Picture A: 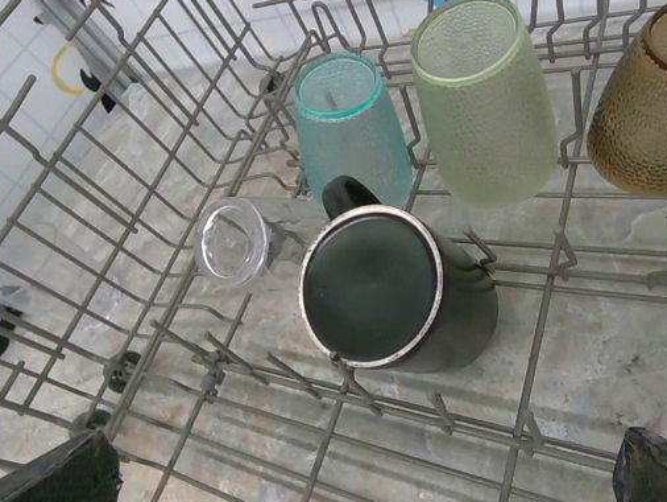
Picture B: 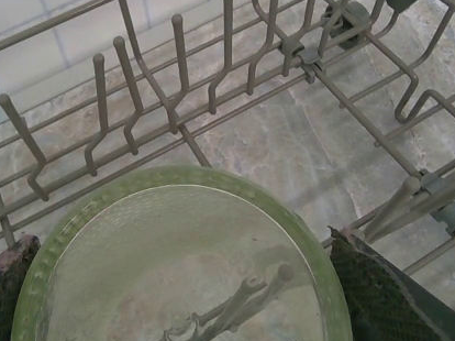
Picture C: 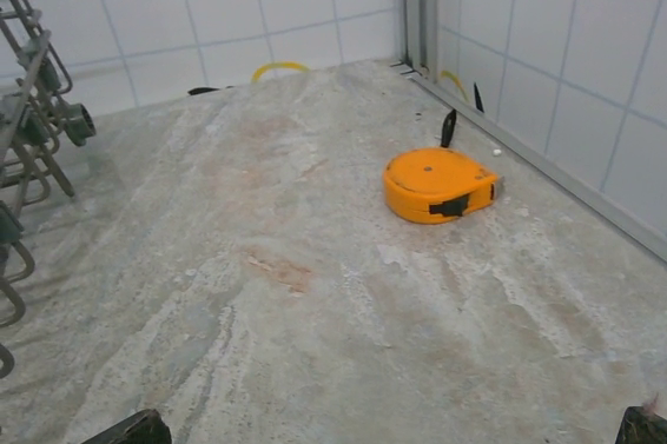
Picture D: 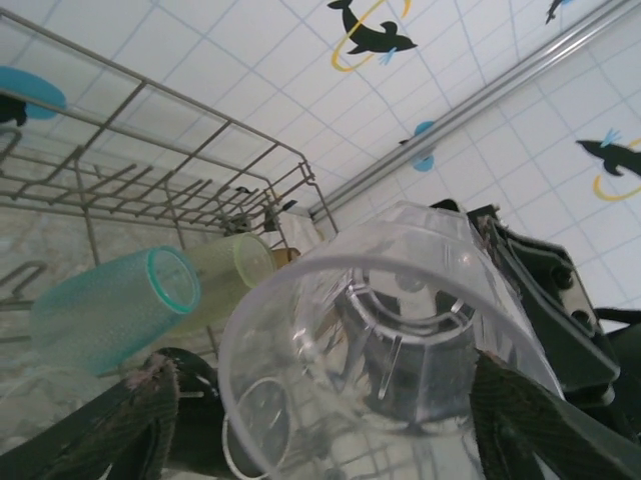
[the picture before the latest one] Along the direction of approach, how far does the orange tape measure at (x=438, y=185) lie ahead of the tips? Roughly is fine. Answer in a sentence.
For the fingertips to be even with the orange tape measure at (x=438, y=185), the arm must advance 191 millimeters.

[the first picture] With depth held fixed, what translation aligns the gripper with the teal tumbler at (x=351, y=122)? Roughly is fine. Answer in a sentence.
Lining the jaws up with the teal tumbler at (x=351, y=122) requires a translation of 6 millimeters left and 18 millimeters up.

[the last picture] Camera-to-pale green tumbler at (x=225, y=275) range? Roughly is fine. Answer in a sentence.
The z-distance from the camera to the pale green tumbler at (x=225, y=275) is 331 millimeters.

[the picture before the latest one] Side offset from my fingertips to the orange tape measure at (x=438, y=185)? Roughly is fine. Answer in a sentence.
The left/right displacement of the orange tape measure at (x=438, y=185) relative to the tool tip is 29 millimeters right.

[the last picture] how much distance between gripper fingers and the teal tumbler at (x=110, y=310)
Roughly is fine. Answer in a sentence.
The teal tumbler at (x=110, y=310) sits 220 millimeters from the gripper's fingertips.

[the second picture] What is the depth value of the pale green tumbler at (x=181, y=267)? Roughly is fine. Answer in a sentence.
By my estimate, the pale green tumbler at (x=181, y=267) is 96 millimeters from the camera.

